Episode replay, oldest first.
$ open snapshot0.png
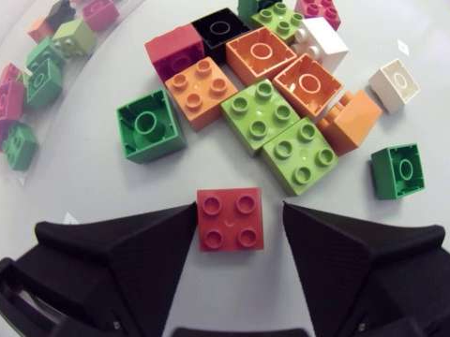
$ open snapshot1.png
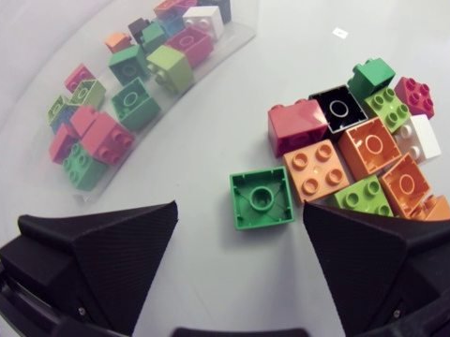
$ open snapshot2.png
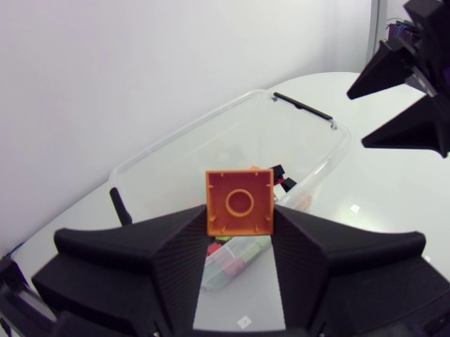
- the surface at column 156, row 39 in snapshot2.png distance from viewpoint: 40.9 centimetres
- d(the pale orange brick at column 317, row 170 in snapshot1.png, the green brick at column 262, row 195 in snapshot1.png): 3.5 centimetres
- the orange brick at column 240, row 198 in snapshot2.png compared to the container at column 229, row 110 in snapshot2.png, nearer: The orange brick
